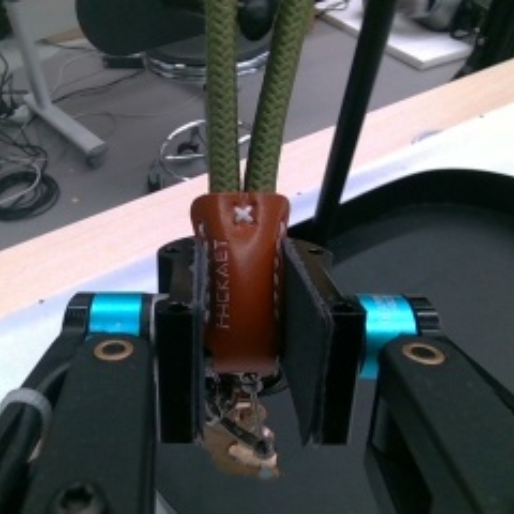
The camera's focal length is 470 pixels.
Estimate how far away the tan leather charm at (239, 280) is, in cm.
9.0
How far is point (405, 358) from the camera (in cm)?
6.7
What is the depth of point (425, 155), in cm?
37.7
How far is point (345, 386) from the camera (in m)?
0.075
